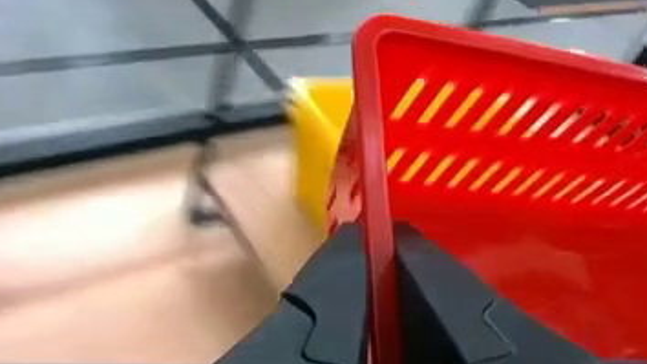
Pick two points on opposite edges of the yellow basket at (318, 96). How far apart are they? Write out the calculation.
Actual size ~ 9.0 cm
Edges: (320, 79), (320, 229)
Size in pixels = 229 - 79 = 150 px
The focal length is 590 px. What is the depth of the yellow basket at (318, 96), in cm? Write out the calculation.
Distance = focal length * actual size / size in pixels = 590 * 9.0 / 150 = 35.4 cm
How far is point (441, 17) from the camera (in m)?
2.82
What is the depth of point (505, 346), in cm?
6.2
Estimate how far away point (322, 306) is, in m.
0.07
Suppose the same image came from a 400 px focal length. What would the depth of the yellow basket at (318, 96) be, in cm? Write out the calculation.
Distance = focal length * actual size / size in pixels = 400 * 9.0 / 150 = 24.0 cm
